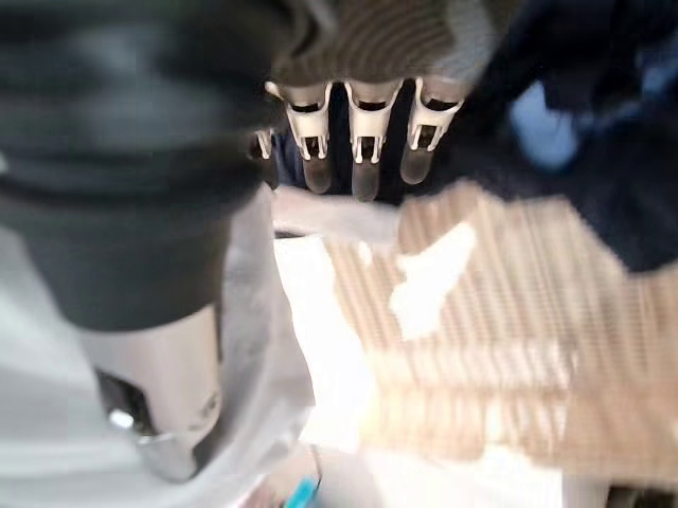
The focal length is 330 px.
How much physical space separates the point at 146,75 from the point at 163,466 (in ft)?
0.316

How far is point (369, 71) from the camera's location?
7.0 centimetres

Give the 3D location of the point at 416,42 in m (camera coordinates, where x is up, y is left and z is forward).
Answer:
(0.043, -0.018, 0.064)

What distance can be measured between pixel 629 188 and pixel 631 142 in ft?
0.096

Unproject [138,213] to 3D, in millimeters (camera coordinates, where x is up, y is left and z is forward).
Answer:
(9, 29, 52)

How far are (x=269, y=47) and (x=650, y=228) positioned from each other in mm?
275

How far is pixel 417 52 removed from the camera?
0.067m

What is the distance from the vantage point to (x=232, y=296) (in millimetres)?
86

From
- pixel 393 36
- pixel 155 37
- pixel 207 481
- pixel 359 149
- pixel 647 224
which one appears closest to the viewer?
pixel 155 37

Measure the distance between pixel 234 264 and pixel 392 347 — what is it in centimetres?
30.2

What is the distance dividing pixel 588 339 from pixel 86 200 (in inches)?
13.90

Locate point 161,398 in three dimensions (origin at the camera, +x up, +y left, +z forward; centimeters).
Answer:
(-2.8, 3.5, 7.3)

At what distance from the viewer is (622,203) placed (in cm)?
22.3

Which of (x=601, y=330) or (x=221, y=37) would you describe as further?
(x=601, y=330)

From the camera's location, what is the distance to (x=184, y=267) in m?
0.062

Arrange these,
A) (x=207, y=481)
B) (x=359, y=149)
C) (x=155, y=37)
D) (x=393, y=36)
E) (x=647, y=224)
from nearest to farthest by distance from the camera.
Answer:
(x=155, y=37)
(x=393, y=36)
(x=207, y=481)
(x=359, y=149)
(x=647, y=224)

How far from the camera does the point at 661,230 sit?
0.695 ft

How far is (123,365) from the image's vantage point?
6.7cm

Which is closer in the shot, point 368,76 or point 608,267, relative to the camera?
point 368,76

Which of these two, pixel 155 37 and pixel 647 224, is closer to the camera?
pixel 155 37

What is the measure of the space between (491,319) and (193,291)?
0.312 metres

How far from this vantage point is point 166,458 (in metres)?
0.086

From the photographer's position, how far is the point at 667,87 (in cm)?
19.2
